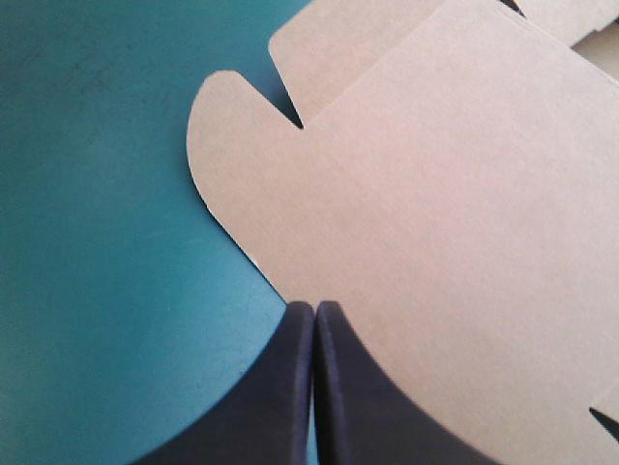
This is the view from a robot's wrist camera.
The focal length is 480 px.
lens-to-spot at pixel column 317, row 387 distance ... 9.6cm
the spot at pixel column 186, row 442 distance to camera ... 6.3cm
camera range to the spot at pixel column 249, row 422 ... 6.9cm
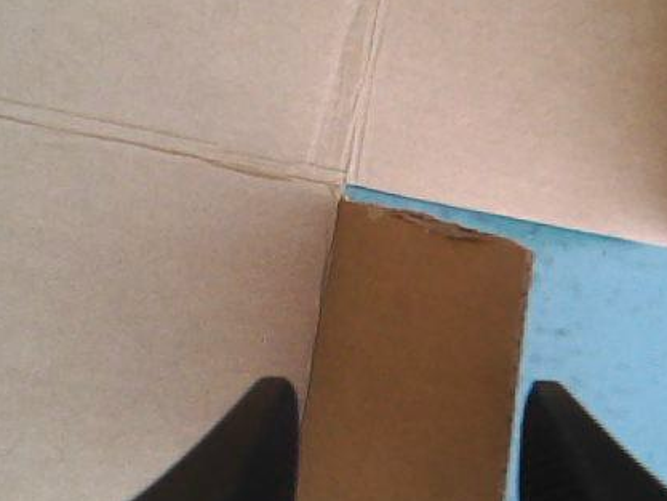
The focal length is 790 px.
lens-to-spot at pixel column 618, row 496 distance ... 8.4cm
the spot at pixel column 223, row 455 distance to camera ... 9.5cm
camera range to the spot at pixel column 95, row 143 ... 20.1cm
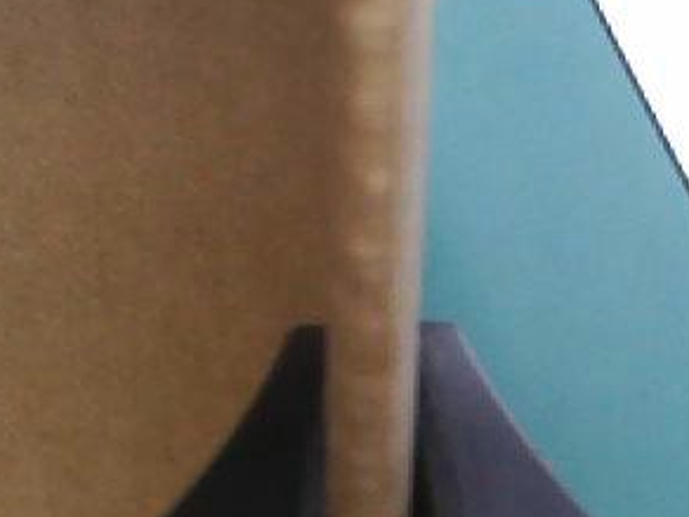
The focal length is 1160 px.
lens-to-spot at pixel column 532, row 128 distance ... 39.3cm
the spot at pixel column 593, row 286 distance to camera ... 38.6cm
camera range to the spot at pixel column 15, row 407 ... 19.5cm
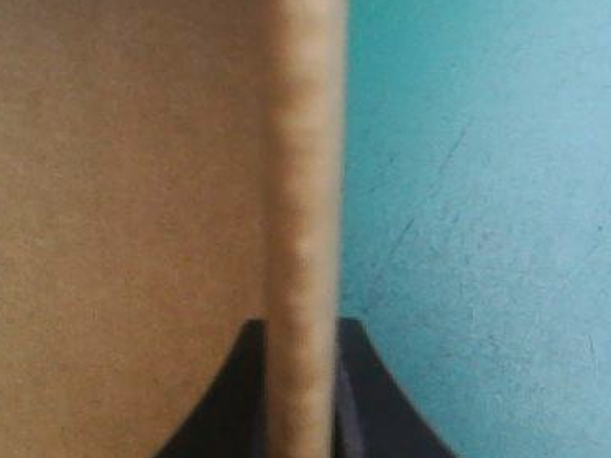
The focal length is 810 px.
lens-to-spot at pixel column 391, row 156 distance ... 42.3cm
the spot at pixel column 419, row 380 distance to camera ... 38.8cm
camera range to the spot at pixel column 478, row 173 ... 41.2cm
